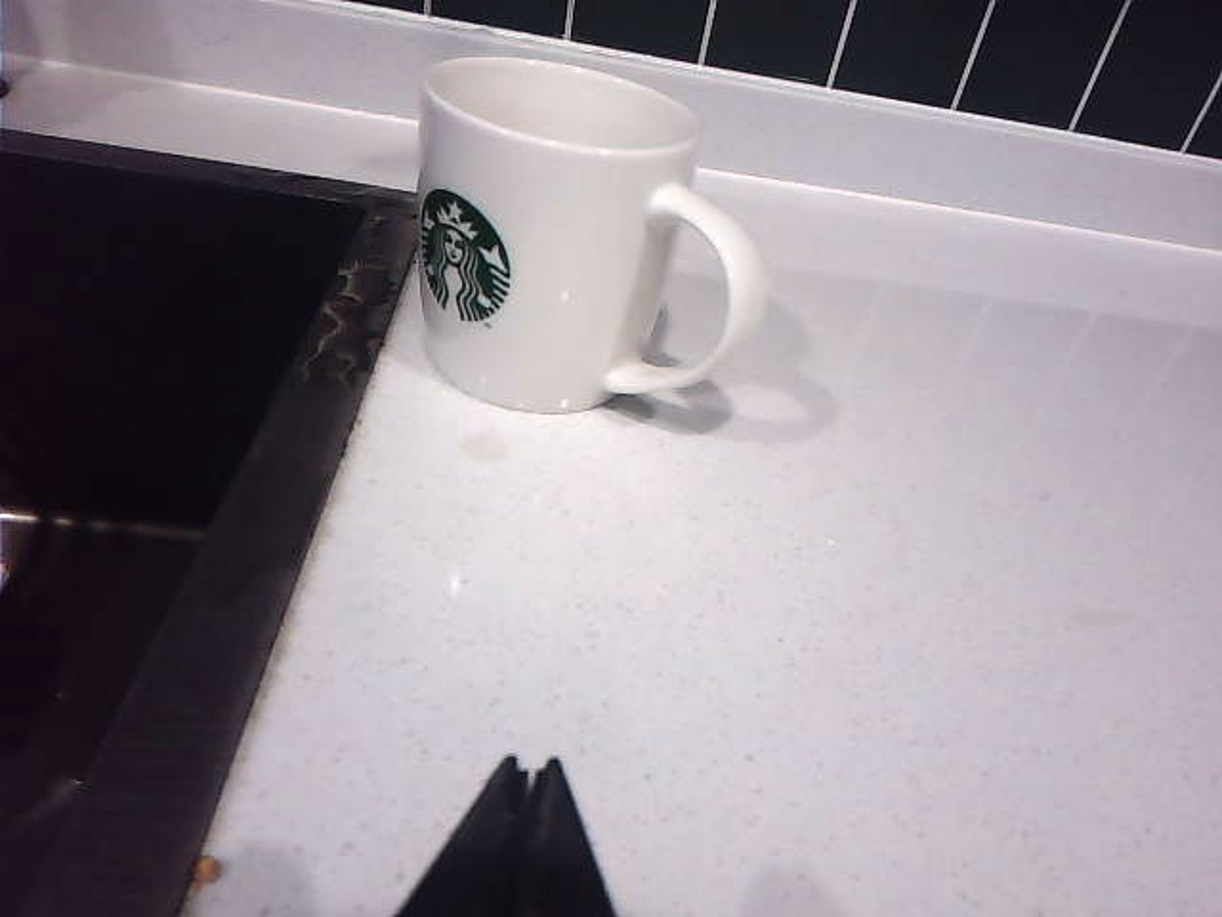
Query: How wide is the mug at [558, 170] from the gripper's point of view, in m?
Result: 0.100m
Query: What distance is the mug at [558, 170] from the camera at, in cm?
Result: 23.6cm
